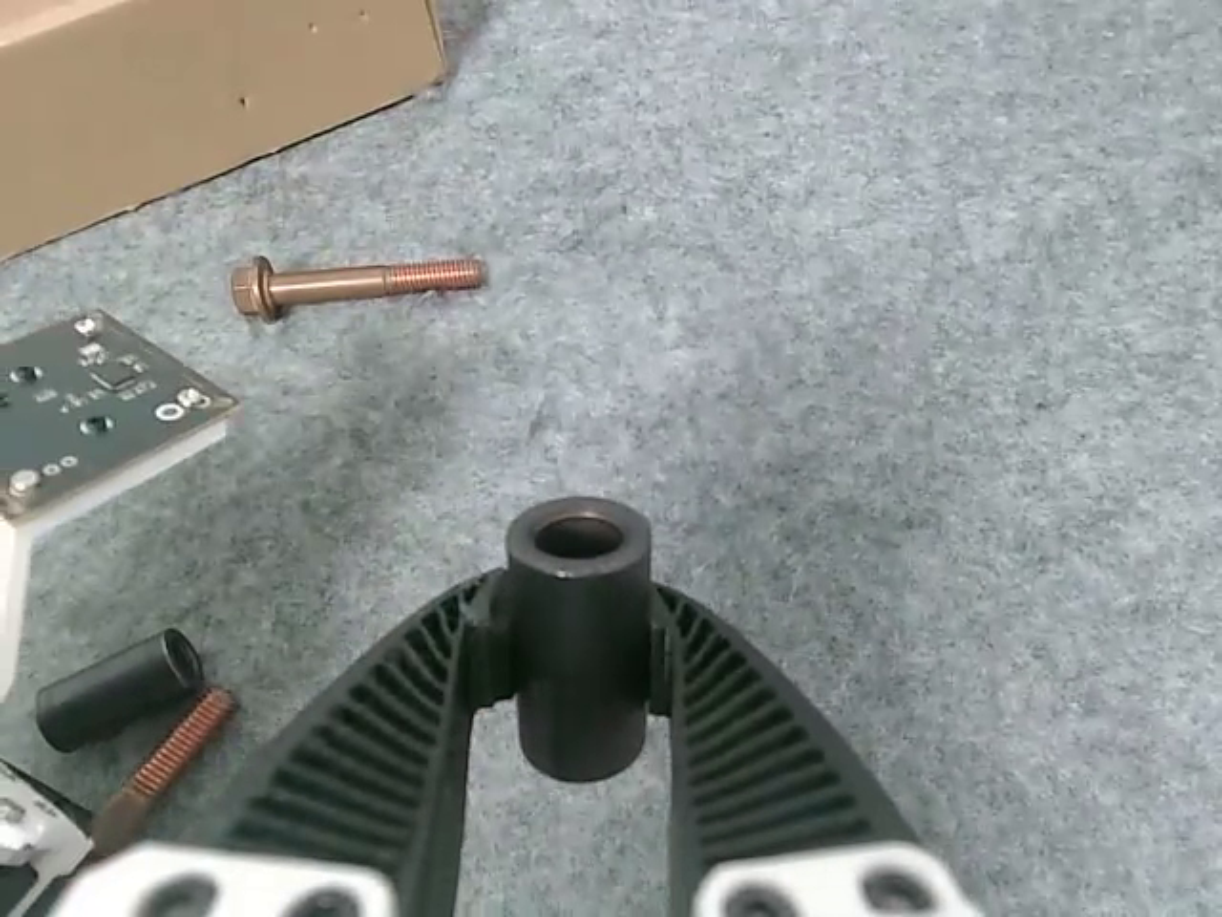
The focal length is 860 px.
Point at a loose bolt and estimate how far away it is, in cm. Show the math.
Pixel: (354, 283)
Opposite edges: (231, 289), (472, 289)
Span in the image = 472 − 231 = 241 px
Real span ≈ 7.2 cm
Distance = focal length × real span ÷ span in the image = 860 × 7.2 ÷ 241 = 25.7 cm
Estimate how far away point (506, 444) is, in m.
0.256
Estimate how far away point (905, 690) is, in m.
0.223
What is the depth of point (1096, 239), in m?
0.279
